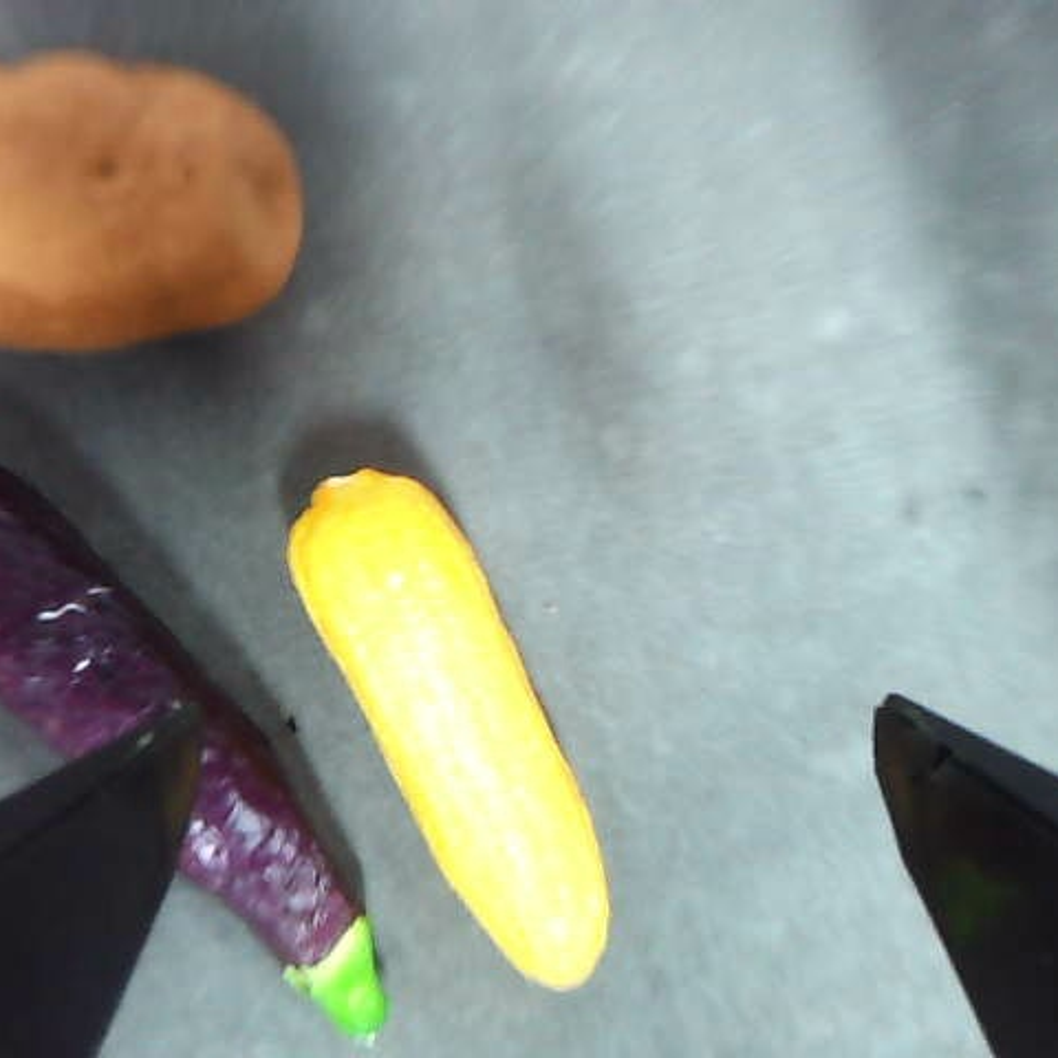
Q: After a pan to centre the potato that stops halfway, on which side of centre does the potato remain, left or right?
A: left
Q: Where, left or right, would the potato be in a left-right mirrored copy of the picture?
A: right
